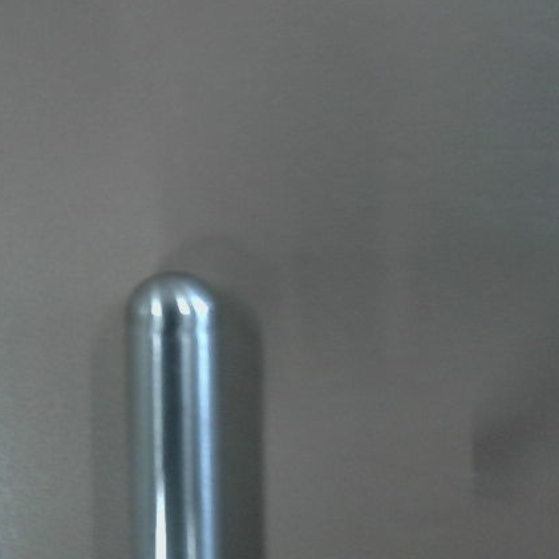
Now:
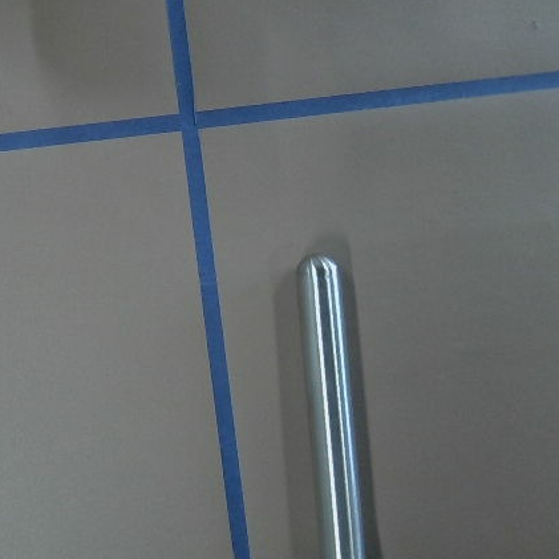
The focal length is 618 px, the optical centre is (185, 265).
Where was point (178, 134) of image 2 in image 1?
out of view
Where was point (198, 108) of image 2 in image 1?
out of view
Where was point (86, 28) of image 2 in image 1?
out of view
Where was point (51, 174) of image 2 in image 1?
out of view
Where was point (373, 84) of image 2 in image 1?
out of view
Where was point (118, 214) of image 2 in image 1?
out of view
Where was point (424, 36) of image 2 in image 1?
out of view
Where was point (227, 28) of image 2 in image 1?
out of view
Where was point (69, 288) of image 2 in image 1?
out of view
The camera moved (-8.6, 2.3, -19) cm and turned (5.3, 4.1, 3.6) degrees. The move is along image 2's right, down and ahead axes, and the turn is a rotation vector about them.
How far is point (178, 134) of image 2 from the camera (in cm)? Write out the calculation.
In image 1: out of view, so can't triangulate
Depth ≈ 35.1 cm
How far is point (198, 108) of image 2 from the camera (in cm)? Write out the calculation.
In image 1: out of view, so can't triangulate
Depth ≈ 35.0 cm
